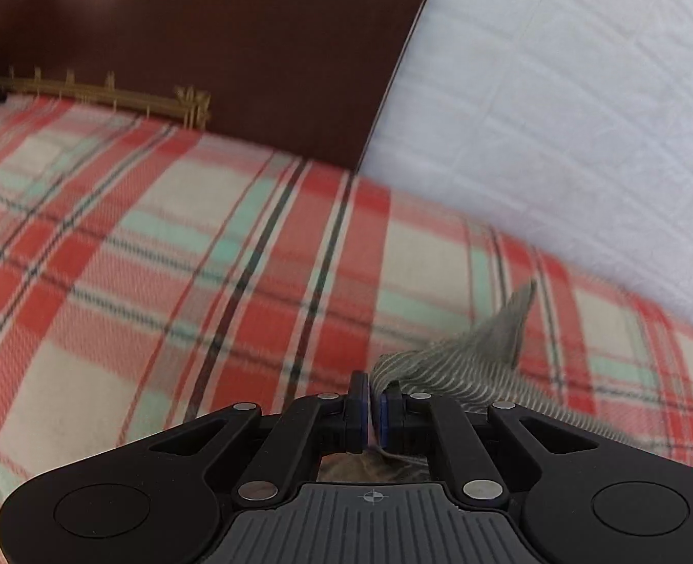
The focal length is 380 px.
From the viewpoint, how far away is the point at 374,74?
313mm

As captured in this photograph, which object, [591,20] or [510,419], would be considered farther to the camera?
[591,20]

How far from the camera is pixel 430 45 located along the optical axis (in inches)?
11.73

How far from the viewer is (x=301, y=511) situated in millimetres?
52

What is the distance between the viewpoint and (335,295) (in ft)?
0.877

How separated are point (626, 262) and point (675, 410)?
21.6 centimetres

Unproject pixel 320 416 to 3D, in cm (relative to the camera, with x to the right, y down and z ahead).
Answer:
(-0.7, 3.7, 10.0)

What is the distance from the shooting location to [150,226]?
26.1 cm

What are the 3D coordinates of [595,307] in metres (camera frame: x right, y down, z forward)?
(0.259, 0.026, 0.339)

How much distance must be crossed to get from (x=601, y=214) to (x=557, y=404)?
25.9cm

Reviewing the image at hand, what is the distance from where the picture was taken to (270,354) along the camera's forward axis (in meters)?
0.225

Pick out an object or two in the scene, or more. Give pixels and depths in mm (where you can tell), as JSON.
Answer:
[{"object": "dark brown headboard", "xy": [202, 37], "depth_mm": 303}, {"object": "striped olive garment", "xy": [463, 365]}, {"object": "plaid blanket", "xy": [161, 268], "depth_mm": 241}, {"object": "white brick wall", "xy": [586, 109], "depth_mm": 302}]

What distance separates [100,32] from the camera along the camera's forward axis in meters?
0.296

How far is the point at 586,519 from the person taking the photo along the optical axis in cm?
4.2

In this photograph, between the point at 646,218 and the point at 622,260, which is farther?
the point at 622,260

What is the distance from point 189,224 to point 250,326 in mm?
101

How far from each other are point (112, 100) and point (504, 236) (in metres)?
0.477
